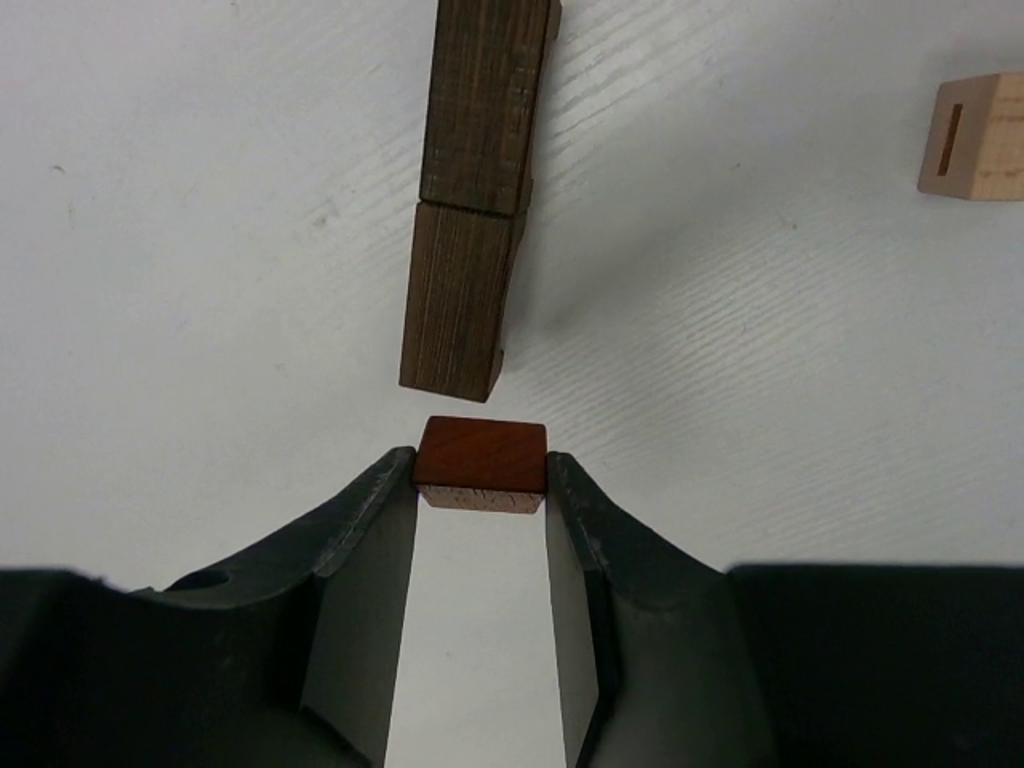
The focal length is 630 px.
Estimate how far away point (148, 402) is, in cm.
25.7
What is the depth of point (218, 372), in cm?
24.6
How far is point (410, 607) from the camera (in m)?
0.276
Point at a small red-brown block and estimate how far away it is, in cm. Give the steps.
Position in the image: (482, 453)
Edges: (477, 509), (484, 419)
Size in pixels = sqrt((484 - 477)^2 + (509 - 419)^2) = 90 px
Physical size: about 2.2 cm
Distance = focal length * physical size / size in pixels = 630 * 2.2 / 90 = 15.4 cm
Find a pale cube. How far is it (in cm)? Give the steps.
Position in the image: (976, 135)
Edges: (970, 79), (970, 199)
Size in pixels = 199 - 79 = 120 px
Physical size: about 3.1 cm
Distance = focal length * physical size / size in pixels = 630 * 3.1 / 120 = 16.3 cm
